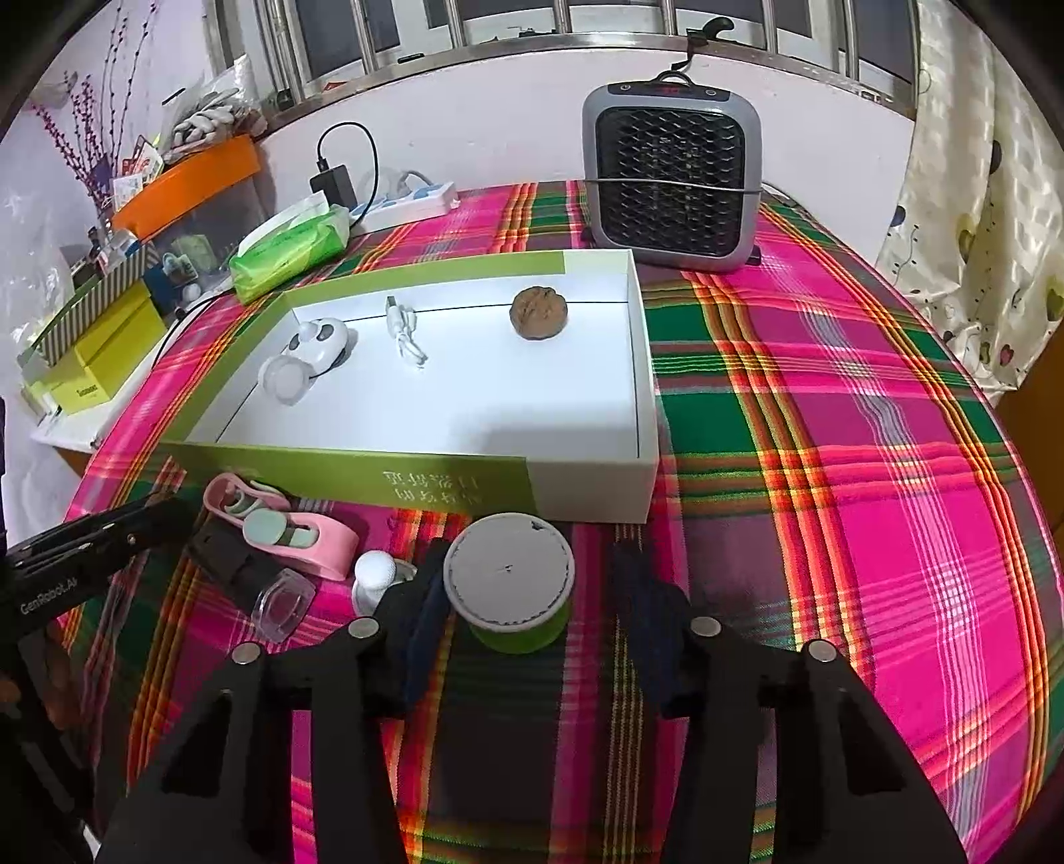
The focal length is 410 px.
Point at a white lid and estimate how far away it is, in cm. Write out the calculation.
Location: (509, 581)
Edges: (443, 572), (573, 572)
Apparent size = 573 − 443 = 130 px
Physical size ≈ 3.3 cm
Depth = focal length × physical size ÷ apparent size = 410 × 3.3 ÷ 130 = 10.4 cm
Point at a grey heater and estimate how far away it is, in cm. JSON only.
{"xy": [671, 179], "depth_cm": 20.2}
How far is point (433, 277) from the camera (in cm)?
22.7
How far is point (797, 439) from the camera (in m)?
0.15
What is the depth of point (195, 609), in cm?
13.0
